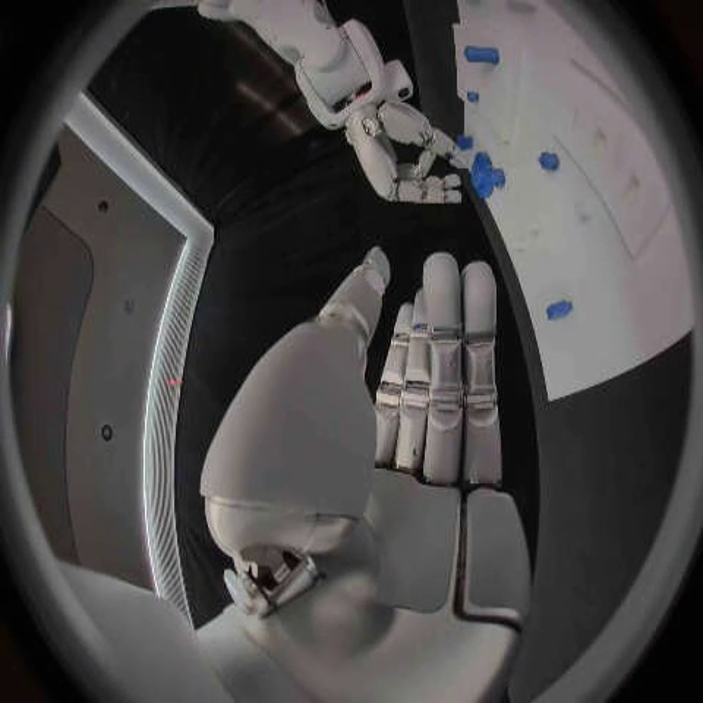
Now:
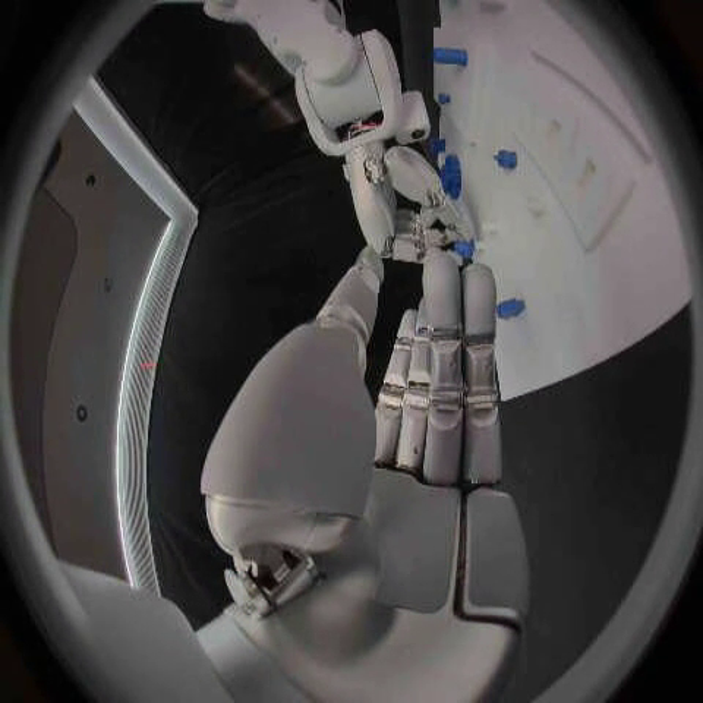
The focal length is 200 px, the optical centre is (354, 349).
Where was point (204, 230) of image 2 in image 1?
[221, 247]
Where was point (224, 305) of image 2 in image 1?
[247, 319]
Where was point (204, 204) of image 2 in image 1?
[219, 221]
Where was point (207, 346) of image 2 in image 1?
[231, 361]
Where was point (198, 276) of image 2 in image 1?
[218, 292]
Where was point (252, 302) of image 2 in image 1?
[275, 315]
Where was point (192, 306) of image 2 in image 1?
[214, 323]
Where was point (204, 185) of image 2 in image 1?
[218, 202]
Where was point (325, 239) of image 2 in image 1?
[346, 246]
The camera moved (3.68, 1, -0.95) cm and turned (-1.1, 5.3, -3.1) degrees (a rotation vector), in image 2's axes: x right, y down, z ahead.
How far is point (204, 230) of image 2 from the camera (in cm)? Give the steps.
In image 1: (221, 247)
Lens distortion: too large to triangulate
Depth ≈ 115.6 cm
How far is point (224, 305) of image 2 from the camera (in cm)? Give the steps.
In image 1: (247, 319)
Lens distortion: too large to triangulate
Depth ≈ 90.8 cm
